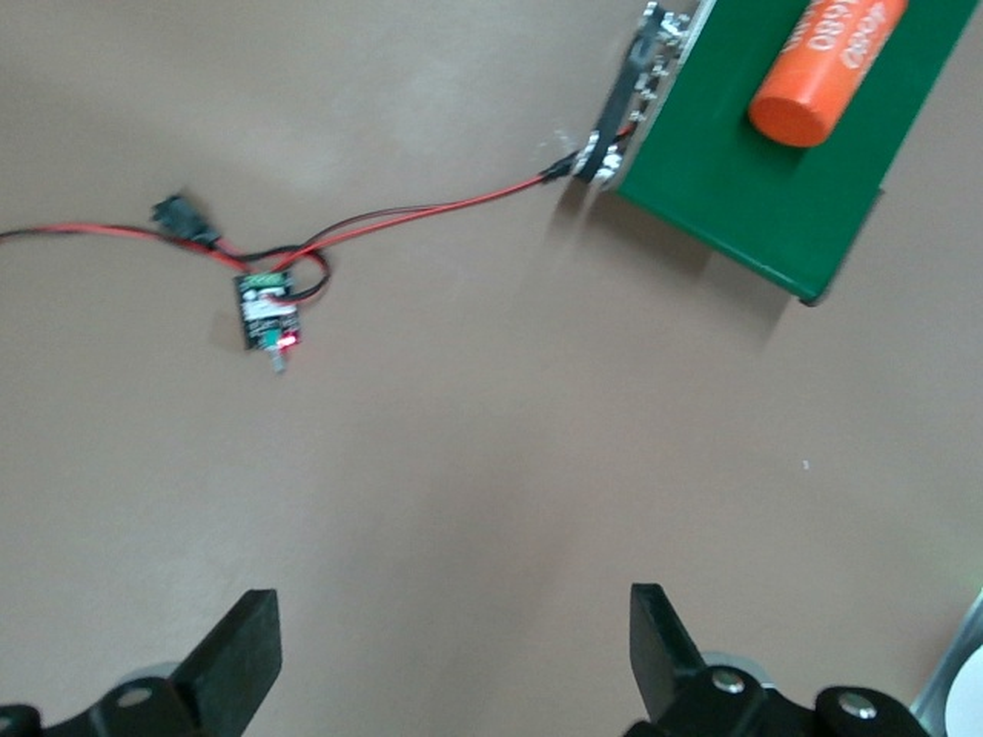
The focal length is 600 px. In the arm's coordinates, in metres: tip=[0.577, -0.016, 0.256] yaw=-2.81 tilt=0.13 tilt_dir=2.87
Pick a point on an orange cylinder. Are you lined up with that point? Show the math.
Orange cylinder: at (837, 39)
Going straight down, the gripper lands at: (442, 404)
Error right in the image: about 0.221 m
Error up in the image: about 0.215 m
Image right, in the arm's axes = (cos(yaw), sin(yaw)) = (cos(-2.81), sin(-2.81)) = (-0.946, -0.326)
Image up, in the arm's axes = (-sin(yaw), cos(yaw)) = (0.326, -0.946)
Move = error right * image right + error up * image up = 0.221 * (-0.946, -0.326) + 0.215 * (0.326, -0.946) = (-0.139, -0.275) m
Goal = tip + move = (0.577, -0.016) + (-0.139, -0.275) = (0.438, -0.291) m
Distance to move = sqrt((-0.139)^2 + (-0.275)^2) = 0.308 m
Lined up (within 0.02 m)? 0.308 >= 0.02, so no
